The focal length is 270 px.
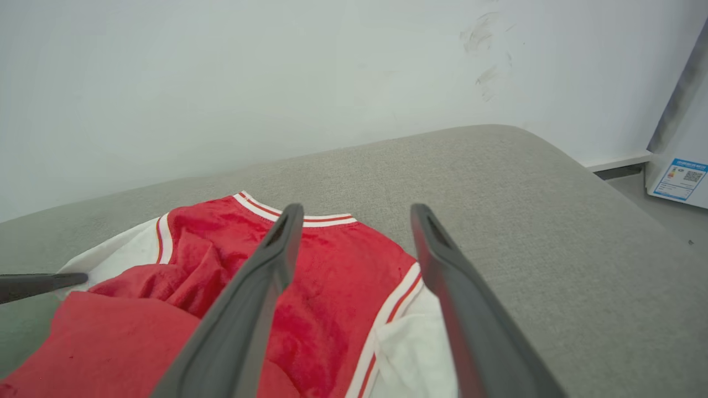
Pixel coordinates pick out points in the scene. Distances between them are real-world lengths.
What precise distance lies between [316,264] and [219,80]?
1.581 feet

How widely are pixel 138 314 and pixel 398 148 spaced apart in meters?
0.37

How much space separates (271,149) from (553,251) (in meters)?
0.57

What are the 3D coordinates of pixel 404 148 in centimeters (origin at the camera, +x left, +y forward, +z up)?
(-8.1, 42.2, 7.4)

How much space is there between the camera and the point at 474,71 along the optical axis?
56.7 centimetres

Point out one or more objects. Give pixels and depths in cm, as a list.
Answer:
- white wall [276, 83]: 55.5 cm
- jersey [332, 287]: 22.9 cm

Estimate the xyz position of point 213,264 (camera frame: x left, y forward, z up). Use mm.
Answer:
(124, 238, -61)

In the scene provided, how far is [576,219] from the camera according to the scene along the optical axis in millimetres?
261

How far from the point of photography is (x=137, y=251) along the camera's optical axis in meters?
0.30

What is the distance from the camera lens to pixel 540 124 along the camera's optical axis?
2.128 ft

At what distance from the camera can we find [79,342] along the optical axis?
0.544 ft

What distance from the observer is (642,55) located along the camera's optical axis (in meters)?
0.57

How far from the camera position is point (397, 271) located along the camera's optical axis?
232 mm

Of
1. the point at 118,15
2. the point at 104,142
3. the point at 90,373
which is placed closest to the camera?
the point at 90,373

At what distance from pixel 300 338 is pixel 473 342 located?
16.8cm

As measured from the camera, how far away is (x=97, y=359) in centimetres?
16.0

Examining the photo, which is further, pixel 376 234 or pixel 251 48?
pixel 251 48

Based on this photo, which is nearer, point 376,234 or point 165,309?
point 165,309
